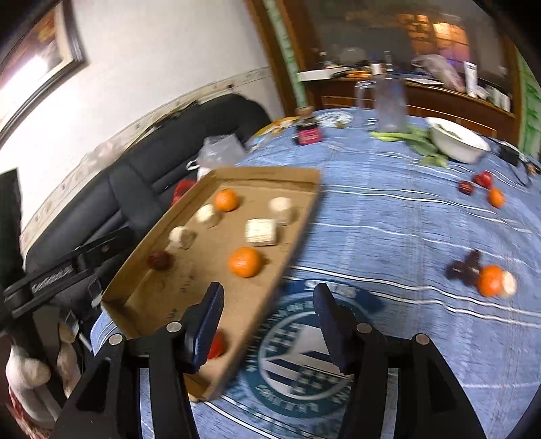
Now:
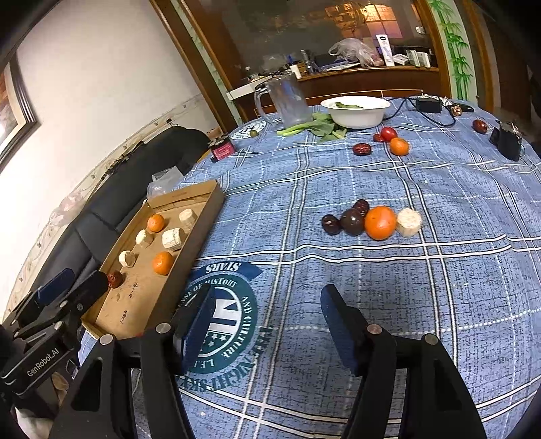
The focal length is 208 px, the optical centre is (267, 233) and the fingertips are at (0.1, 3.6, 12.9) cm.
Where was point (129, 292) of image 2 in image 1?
[182, 285]
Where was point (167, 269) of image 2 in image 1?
[252, 273]
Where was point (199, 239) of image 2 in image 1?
[299, 241]
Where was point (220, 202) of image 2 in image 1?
[317, 197]
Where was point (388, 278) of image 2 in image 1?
[486, 335]
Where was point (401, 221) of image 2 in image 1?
[504, 284]
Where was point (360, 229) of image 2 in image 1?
[474, 282]
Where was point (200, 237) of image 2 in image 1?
[300, 239]
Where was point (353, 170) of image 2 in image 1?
[461, 209]
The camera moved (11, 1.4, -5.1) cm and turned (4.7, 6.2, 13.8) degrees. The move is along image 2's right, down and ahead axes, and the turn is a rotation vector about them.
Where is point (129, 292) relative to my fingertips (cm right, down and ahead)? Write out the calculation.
In image 1: (182, 285)
Lens distortion: too large to triangulate
Depth by eye ≈ 27.0 cm
Right of the camera ≈ -22.0 cm
Down from the camera ≈ 9.6 cm
From the fingertips = (right, down, depth) - fingertips = (-22.0, 9.6, 27.0) - (0.1, 3.6, 12.9) = (-22.1, 6.0, 14.1) cm
If I closed now, would that point be between the fingertips? no
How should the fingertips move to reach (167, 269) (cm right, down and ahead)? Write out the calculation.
In image 1: (252, 273)
Lens distortion: too large to triangulate
Depth by eye ≈ 26.1 cm
Right of the camera ≈ -13.8 cm
Down from the camera ≈ 5.1 cm
From the fingertips = (right, down, depth) - fingertips = (-13.8, 5.1, 26.1) - (0.1, 3.6, 12.9) = (-13.9, 1.5, 13.2) cm
If I closed now, would that point be between the fingertips? no
